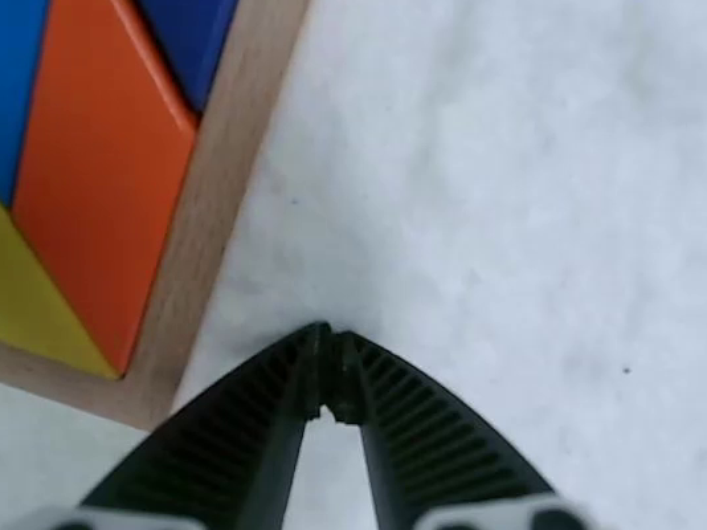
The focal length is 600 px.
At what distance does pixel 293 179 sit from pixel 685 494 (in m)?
0.105

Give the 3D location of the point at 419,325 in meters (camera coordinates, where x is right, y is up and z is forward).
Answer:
(0.013, -0.012, 0.114)

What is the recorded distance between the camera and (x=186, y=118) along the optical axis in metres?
0.094

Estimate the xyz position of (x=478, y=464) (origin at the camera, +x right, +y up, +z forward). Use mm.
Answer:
(18, -28, 85)

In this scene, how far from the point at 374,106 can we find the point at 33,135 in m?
0.055

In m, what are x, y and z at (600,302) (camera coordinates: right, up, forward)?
(0.046, -0.007, 0.110)

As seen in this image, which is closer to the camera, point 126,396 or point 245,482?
point 245,482

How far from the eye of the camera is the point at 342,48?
3.77 inches

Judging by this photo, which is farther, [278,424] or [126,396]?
[126,396]

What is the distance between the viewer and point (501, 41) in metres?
0.094

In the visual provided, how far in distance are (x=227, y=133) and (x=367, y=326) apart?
4.4 centimetres

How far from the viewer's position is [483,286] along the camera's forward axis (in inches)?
4.35

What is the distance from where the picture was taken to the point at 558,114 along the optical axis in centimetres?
9.7

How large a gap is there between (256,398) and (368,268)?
1.21 inches

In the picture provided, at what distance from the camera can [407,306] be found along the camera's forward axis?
0.371 ft

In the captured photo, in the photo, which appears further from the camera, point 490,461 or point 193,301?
point 193,301

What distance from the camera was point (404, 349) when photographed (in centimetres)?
11.7

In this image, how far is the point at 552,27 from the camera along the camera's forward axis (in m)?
0.092

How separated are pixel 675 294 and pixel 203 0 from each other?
94 millimetres

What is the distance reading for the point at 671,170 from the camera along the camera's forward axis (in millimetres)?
100
